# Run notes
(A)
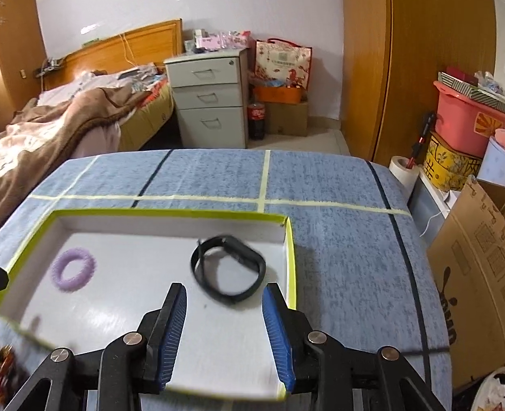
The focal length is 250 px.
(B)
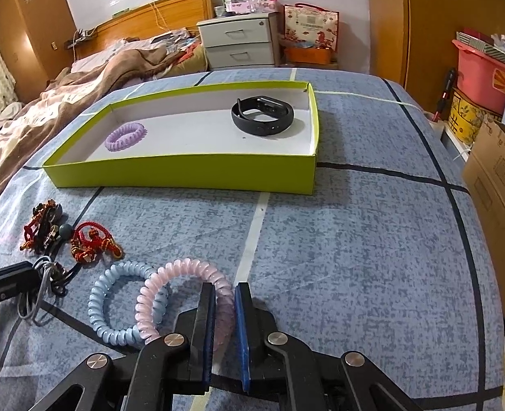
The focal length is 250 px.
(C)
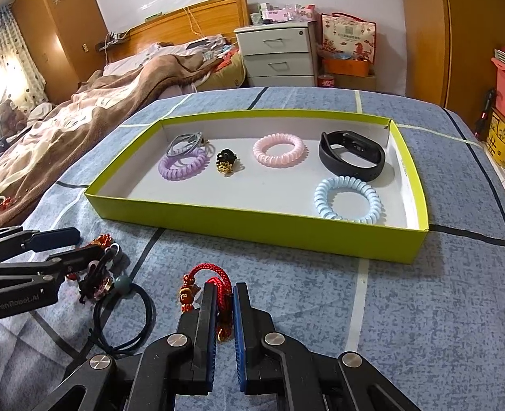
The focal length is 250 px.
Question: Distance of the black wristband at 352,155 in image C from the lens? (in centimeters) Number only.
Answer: 22.7

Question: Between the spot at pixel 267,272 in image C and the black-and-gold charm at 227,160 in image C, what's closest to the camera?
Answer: spot at pixel 267,272 in image C

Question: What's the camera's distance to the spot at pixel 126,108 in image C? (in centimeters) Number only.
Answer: 72.2

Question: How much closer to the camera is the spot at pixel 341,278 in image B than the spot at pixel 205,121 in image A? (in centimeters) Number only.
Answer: 120.6

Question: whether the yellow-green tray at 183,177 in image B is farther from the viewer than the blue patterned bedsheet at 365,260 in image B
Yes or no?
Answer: yes

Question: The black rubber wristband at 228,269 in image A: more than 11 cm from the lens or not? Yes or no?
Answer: yes

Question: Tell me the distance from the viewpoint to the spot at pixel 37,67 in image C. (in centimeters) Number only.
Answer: 156.3

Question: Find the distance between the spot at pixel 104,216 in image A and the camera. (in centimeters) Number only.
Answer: 23.5

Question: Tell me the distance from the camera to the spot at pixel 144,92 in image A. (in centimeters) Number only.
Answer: 116.2

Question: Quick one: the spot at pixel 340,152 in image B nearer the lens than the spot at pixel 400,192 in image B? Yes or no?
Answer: no

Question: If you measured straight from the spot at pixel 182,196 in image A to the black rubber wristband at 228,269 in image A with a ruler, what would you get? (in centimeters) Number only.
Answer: 12.3

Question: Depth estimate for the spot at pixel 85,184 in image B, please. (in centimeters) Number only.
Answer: 20.6

